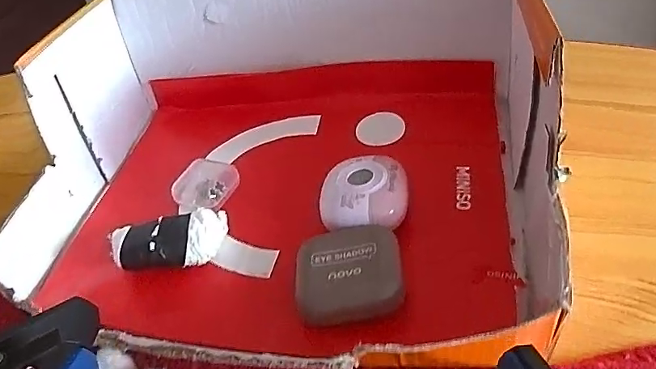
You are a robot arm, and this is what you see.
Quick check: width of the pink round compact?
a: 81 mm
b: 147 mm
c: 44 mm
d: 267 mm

c

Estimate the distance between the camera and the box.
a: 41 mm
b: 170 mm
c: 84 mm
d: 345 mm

d

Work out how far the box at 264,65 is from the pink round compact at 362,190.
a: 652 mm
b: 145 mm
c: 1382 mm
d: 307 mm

b

